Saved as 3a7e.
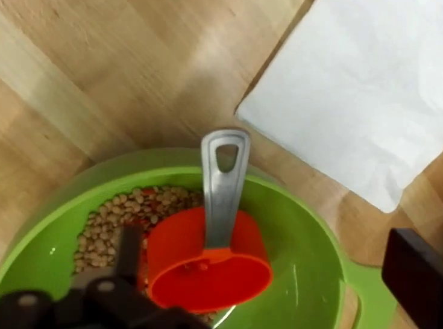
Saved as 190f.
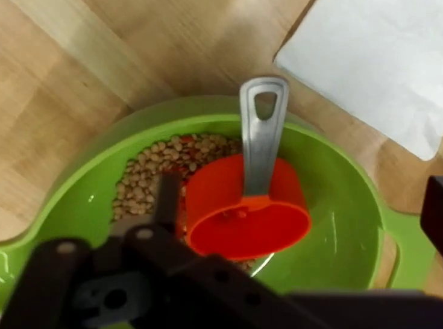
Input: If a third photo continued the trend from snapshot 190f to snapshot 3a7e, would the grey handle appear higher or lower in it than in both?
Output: lower
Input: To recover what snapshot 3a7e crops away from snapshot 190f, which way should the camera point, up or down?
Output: down
